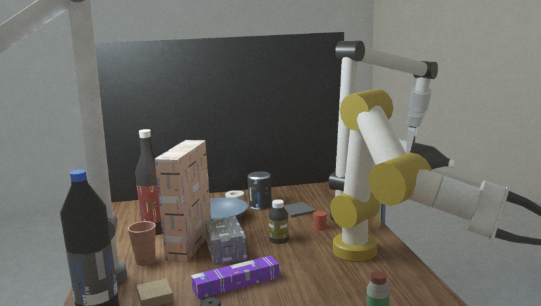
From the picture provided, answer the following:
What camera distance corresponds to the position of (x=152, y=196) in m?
1.390

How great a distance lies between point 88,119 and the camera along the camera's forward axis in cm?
105.8

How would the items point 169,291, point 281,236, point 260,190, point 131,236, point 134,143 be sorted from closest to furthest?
point 169,291
point 131,236
point 281,236
point 260,190
point 134,143

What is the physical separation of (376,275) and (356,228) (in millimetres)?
258

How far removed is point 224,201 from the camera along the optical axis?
1.588 metres

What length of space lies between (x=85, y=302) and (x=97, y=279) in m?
0.056

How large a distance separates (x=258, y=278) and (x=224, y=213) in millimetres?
438

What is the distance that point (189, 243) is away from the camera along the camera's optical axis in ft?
4.156

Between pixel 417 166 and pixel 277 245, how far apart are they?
1.695 feet

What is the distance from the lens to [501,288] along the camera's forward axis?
2.636 metres

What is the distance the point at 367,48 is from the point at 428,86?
0.343 metres

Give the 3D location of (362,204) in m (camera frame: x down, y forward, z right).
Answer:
(0.124, 1.193, 0.221)

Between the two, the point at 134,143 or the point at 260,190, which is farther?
the point at 134,143

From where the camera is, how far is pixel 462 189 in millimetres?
905

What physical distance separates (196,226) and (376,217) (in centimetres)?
49.9

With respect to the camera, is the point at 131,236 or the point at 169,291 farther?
the point at 131,236

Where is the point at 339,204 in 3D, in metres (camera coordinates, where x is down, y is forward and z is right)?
(0.128, 1.213, 0.168)

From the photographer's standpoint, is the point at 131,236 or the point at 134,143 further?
the point at 134,143

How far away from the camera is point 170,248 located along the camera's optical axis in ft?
4.112

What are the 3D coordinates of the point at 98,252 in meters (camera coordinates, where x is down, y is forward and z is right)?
(0.199, 0.987, -0.344)

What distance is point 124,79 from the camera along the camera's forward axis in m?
1.605

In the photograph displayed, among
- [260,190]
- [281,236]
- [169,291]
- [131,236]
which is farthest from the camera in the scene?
[260,190]

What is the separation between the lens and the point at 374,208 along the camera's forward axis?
1.219 meters
